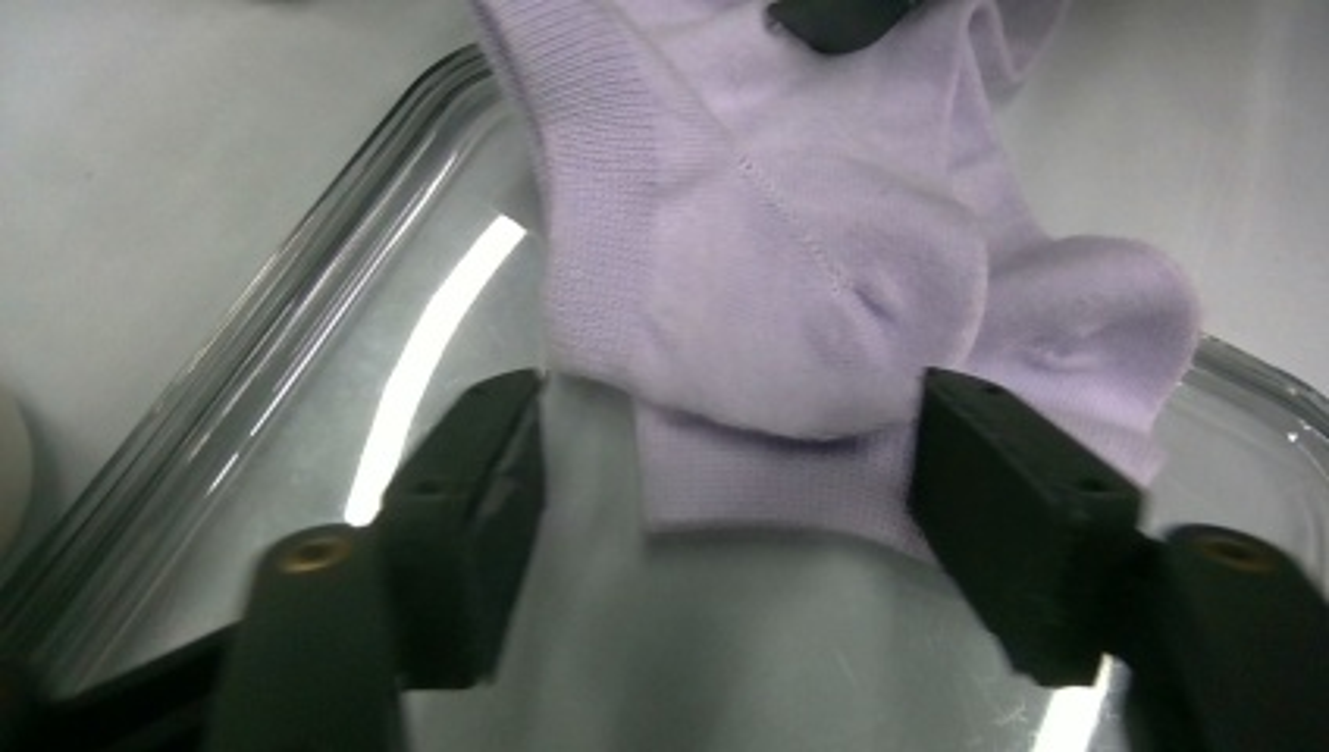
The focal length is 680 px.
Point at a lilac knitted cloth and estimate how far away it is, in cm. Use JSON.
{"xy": [800, 249], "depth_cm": 9.8}
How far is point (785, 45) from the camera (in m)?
0.124
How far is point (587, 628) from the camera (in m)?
0.106
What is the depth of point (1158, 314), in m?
0.097
